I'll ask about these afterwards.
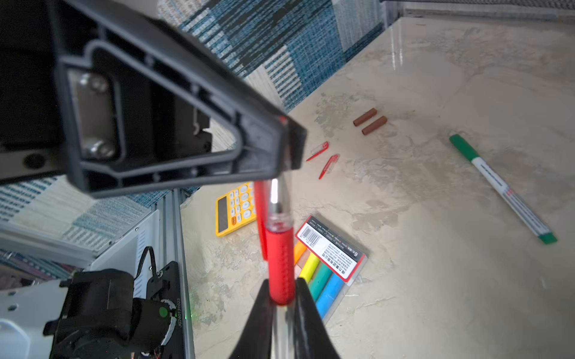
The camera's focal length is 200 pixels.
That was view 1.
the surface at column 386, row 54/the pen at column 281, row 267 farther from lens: the surface at column 386, row 54
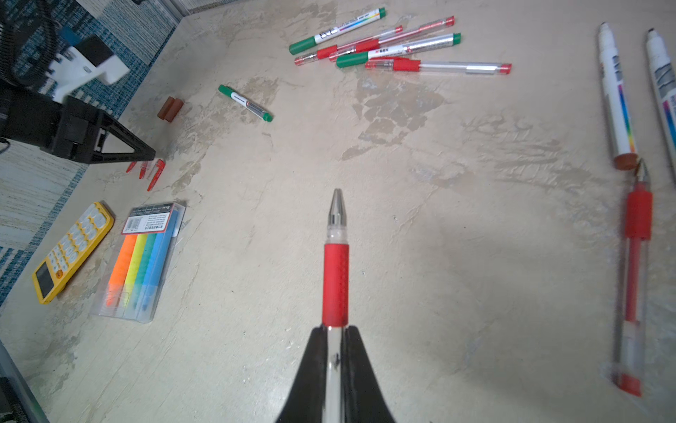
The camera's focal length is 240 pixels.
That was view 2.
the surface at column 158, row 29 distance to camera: 61.7 centimetres
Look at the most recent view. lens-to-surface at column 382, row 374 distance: 17.6 centimetres
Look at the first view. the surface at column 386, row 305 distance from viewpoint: 22.0 centimetres
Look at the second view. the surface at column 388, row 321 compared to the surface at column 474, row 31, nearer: the surface at column 388, row 321
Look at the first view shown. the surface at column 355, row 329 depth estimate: 22.2 centimetres
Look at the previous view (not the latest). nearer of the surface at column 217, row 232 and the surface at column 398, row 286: the surface at column 398, row 286
